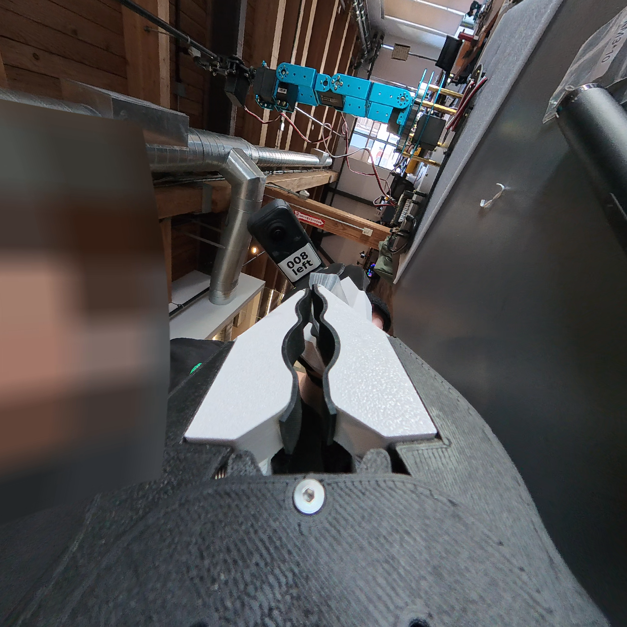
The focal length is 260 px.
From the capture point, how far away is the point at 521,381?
4.17 inches

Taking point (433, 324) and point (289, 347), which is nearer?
point (289, 347)

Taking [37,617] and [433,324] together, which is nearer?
[37,617]

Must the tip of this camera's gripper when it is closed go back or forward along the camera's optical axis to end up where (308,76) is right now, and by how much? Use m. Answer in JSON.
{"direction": "forward", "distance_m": 0.263}

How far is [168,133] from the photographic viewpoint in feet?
6.393

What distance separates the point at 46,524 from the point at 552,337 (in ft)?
1.139

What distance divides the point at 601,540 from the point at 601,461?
0.059ft

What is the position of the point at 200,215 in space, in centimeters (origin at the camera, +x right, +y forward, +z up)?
(-154.7, 360.7, 134.5)

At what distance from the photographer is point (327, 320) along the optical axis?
105mm

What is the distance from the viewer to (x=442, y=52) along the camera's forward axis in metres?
4.096

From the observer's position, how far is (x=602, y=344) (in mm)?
81

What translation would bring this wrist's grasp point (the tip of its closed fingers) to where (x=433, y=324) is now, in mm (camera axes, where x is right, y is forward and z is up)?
(100, 62, -22)

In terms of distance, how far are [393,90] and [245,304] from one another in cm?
374.8

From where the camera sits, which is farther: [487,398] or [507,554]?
[487,398]

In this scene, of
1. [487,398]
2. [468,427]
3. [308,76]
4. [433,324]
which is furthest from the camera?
[308,76]

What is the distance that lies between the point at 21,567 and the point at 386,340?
0.960ft

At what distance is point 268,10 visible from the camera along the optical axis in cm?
336.8

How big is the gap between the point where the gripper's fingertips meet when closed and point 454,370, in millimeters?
98

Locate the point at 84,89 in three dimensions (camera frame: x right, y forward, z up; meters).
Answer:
(-1.311, 1.505, 1.279)

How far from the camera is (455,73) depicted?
3.593 meters

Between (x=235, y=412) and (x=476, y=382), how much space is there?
12.1 centimetres

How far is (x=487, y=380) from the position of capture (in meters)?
0.126

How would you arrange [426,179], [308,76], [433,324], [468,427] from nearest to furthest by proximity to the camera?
[468,427], [433,324], [308,76], [426,179]

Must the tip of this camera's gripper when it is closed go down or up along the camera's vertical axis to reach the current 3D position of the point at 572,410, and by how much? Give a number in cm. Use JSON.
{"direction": "down", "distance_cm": 4.3}

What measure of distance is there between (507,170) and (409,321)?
0.151m

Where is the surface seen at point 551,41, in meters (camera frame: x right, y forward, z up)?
(0.179, 0.199, 0.205)

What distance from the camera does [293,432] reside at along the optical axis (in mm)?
76
